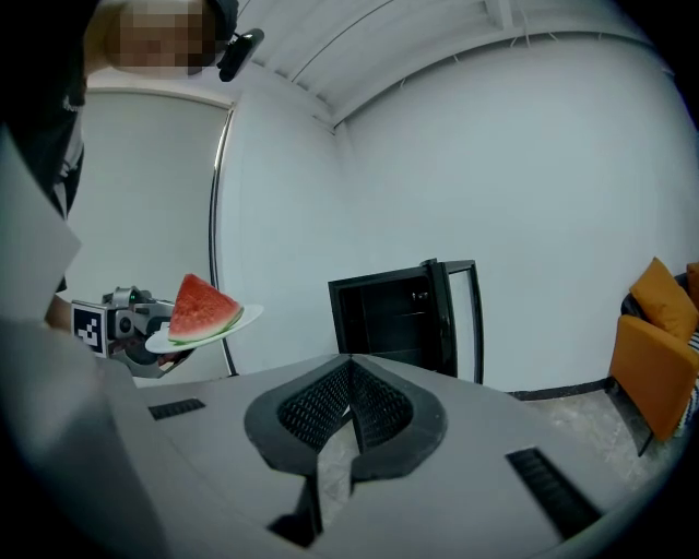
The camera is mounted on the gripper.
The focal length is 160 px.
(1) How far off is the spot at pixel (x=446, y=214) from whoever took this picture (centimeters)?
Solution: Somewhere near 96.8 cm.
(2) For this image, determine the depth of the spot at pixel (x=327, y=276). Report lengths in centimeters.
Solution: Estimated at 111.8 cm.
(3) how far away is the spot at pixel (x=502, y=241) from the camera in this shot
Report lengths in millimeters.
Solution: 766 mm, roughly.
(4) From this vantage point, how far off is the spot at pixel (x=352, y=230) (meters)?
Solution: It's about 1.400 m away.
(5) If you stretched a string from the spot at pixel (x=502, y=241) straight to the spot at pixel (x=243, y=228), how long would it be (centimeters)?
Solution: Around 145.4 cm.
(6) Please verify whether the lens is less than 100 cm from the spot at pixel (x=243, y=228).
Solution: Yes.
